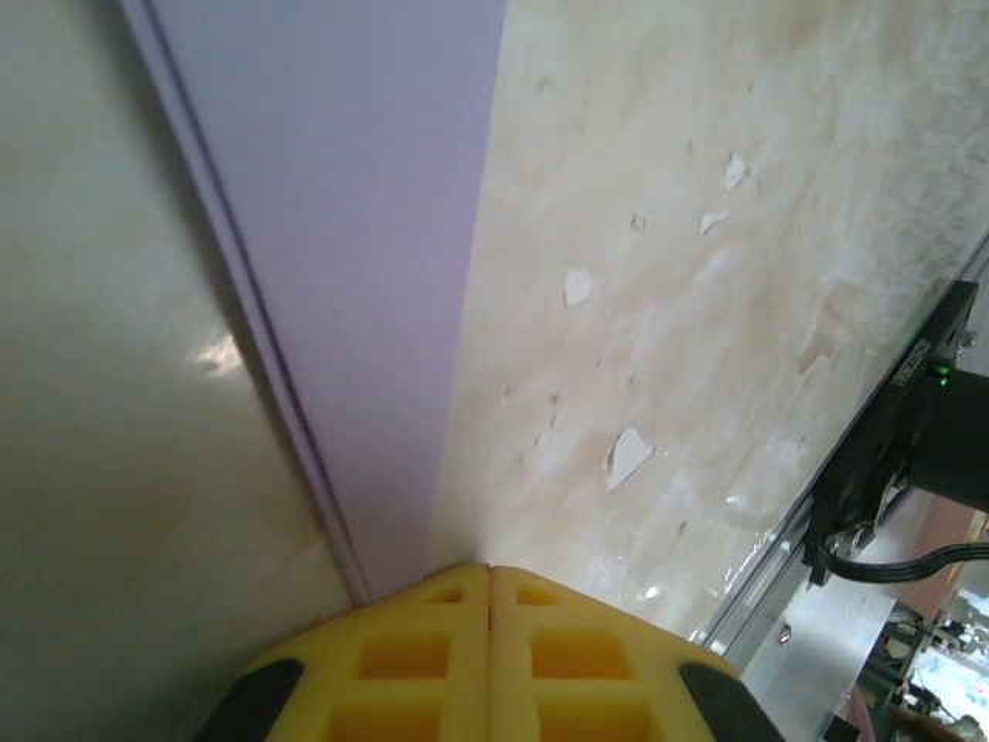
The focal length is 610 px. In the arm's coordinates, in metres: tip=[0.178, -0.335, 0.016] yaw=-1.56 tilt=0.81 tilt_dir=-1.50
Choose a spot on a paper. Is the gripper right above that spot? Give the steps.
Paper: pixel (363, 232)
Going straight down, the gripper lands at: (476, 589)
Offset right in the picture ≈ -0.017 m
Offset up in the picture ≈ 0.057 m
Picture right, in the arm's axes = (cos(yaw), sin(yaw)) = (cos(-1.56), sin(-1.56)) = (0.011, -1.000)
Picture up, in the arm's axes = (-sin(yaw), cos(yaw)) = (1.000, 0.011)
Move = offset right × picture right + offset up × picture up = -0.017 × (0.011, -1.000) + 0.057 × (1.000, 0.011) = (0.057, 0.018) m
Target = tip + move = (0.178, -0.335) + (0.057, 0.018) = (0.235, -0.317) m
Length of the move = √(0.057² + 0.018²) = 0.060 m
Lined up (within 0.02 m)? 0.060 ≥ 0.02, so no
